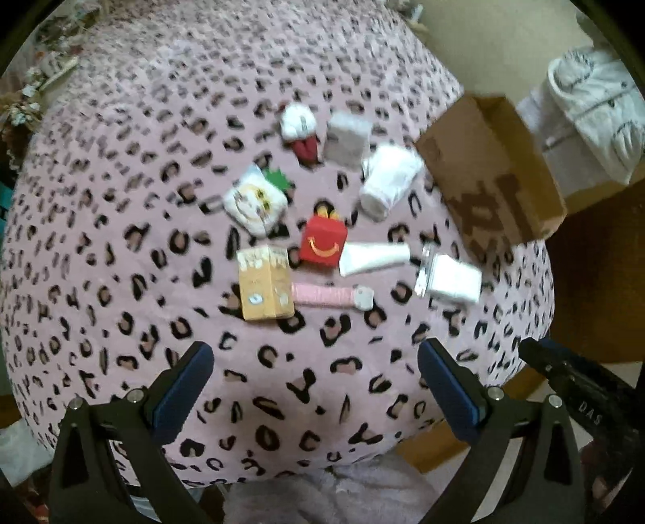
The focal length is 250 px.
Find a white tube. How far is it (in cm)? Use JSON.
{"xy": [375, 258], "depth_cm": 35.5}
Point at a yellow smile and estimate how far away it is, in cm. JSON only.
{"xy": [323, 244], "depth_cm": 31.9}
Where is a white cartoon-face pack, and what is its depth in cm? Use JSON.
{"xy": [256, 204], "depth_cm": 32.1}
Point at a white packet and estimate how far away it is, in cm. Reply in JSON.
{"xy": [452, 278], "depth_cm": 35.6}
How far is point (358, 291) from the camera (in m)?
0.340
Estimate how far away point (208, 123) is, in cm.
35.4
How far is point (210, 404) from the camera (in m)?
0.280
